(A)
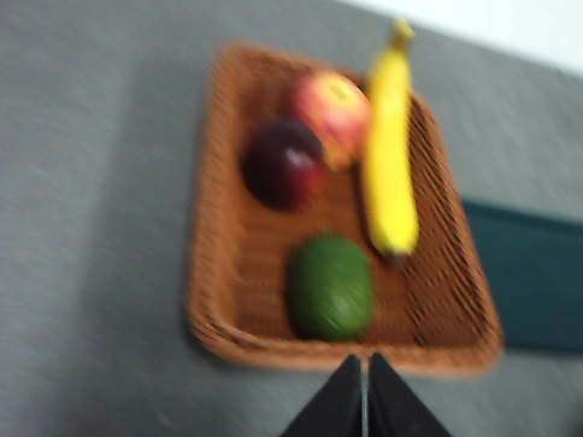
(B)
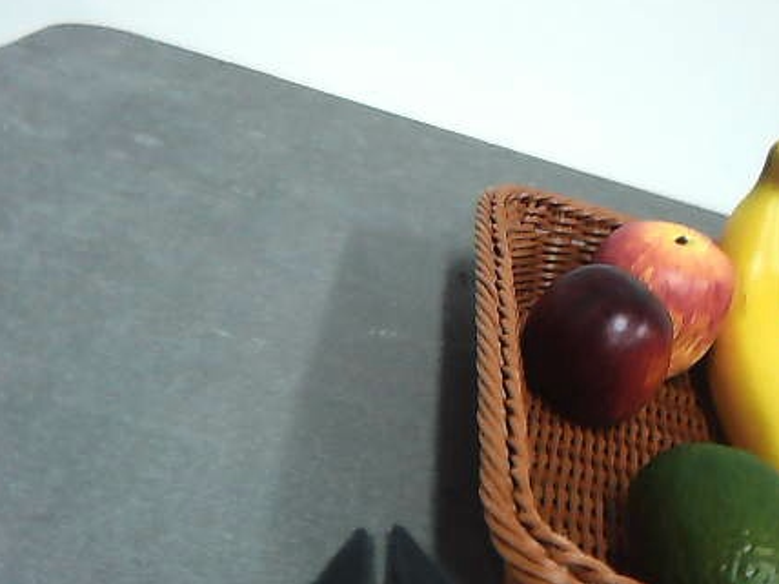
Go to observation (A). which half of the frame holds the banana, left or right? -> Right.
